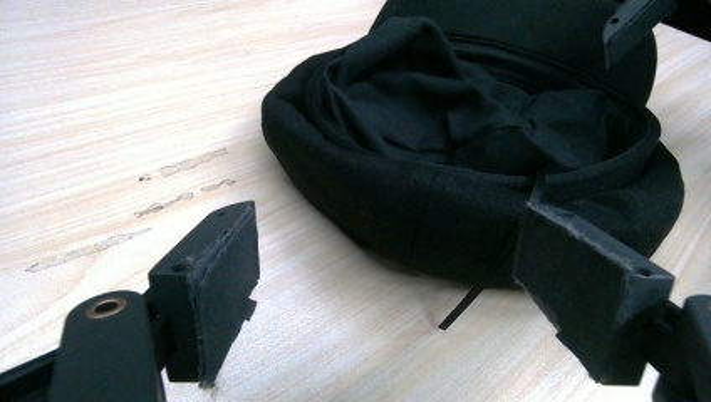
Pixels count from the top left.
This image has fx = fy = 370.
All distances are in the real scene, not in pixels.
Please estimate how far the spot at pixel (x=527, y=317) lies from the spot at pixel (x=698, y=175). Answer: 0.219 m
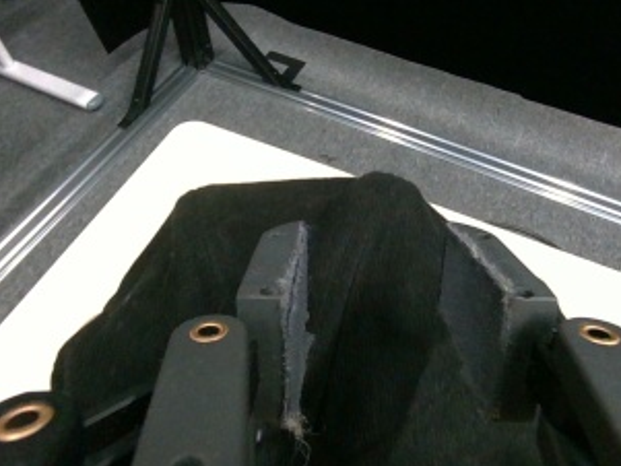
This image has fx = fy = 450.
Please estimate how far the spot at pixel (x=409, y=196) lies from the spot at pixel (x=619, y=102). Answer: 1.561 m
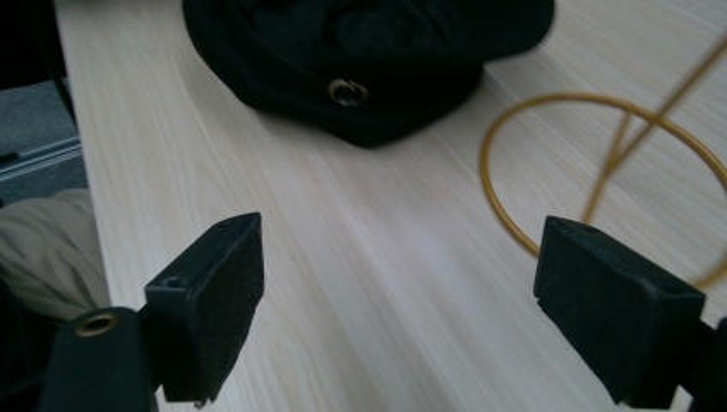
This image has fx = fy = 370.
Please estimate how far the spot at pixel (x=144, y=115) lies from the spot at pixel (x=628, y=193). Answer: 0.350 m
